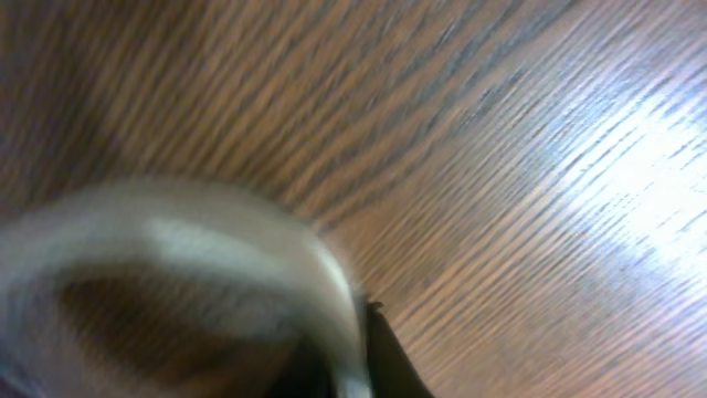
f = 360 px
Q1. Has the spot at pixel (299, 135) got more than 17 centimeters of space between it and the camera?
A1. no

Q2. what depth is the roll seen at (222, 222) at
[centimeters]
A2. 9.0

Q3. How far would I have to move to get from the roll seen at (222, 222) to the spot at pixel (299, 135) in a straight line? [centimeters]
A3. 3.0

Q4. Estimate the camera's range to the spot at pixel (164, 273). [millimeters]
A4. 96

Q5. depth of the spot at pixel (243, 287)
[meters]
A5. 0.096

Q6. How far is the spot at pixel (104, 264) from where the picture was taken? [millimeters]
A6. 96

